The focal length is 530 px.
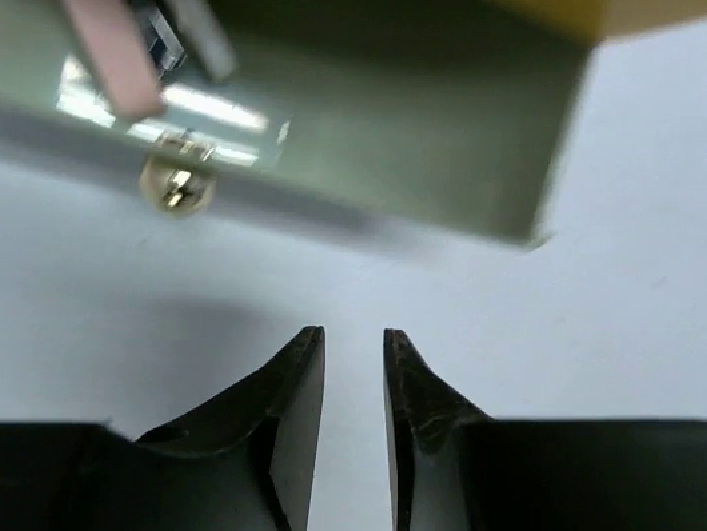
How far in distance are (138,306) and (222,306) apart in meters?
0.034

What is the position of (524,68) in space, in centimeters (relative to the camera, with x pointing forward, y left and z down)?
(16.6, -5.5, -6.3)

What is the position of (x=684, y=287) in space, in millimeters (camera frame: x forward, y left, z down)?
(298, -194, 13)

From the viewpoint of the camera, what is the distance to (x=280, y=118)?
22.0 cm

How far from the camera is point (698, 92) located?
0.907 feet

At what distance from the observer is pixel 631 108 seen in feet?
0.877

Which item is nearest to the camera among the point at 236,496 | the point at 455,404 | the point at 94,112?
the point at 236,496

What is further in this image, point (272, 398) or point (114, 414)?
point (114, 414)

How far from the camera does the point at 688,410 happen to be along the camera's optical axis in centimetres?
31.6

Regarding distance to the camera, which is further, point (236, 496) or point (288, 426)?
point (288, 426)

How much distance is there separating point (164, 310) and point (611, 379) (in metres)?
0.245

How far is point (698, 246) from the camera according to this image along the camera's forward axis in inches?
11.62

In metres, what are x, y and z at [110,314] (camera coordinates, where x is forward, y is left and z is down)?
(0.220, 0.101, 0.020)

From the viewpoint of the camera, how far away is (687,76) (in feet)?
0.895

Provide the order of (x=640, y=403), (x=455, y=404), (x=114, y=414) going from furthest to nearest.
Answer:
(x=640, y=403)
(x=114, y=414)
(x=455, y=404)

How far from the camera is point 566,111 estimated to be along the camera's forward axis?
0.511ft

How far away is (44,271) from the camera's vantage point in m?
0.211

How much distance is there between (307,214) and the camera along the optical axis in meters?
0.234

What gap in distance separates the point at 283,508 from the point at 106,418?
0.167 m

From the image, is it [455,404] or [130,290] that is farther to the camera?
[130,290]

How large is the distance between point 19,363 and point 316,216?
5.36 inches

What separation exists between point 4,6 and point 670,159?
0.312 m
